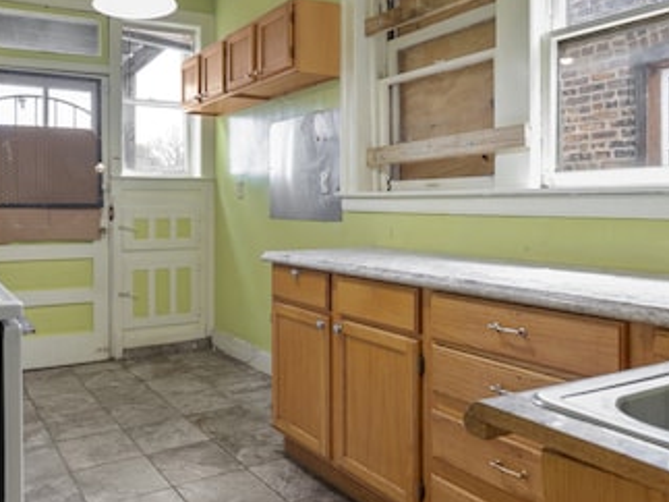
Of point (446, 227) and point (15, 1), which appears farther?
point (15, 1)

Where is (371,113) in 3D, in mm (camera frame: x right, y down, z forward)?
(170, -727, 3139)

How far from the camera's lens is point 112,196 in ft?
13.2

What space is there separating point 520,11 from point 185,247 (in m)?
2.86

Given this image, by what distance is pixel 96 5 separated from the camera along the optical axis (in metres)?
2.24

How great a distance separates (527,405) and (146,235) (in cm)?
380

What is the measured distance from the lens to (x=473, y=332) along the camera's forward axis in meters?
1.85

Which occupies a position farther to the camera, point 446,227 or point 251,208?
point 251,208

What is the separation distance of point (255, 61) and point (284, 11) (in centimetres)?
35

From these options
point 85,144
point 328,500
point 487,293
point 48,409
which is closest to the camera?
point 487,293

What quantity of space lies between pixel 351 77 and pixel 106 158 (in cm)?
190

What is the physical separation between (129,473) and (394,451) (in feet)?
3.81

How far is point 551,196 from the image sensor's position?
2315 mm

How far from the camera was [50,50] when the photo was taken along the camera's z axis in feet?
12.3

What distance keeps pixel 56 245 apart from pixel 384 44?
255 centimetres

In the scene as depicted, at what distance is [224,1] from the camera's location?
430 cm

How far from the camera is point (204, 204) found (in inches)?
175

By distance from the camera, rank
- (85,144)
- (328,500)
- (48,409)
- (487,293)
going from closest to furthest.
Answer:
(487,293)
(328,500)
(48,409)
(85,144)

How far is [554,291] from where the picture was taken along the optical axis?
1660 mm

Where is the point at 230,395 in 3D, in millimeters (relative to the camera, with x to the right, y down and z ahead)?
(-644, 862, 3529)

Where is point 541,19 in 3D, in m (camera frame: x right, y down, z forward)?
(0.77, -0.90, 2.42)

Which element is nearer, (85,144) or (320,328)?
(320,328)

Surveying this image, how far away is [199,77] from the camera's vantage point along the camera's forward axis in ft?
12.8
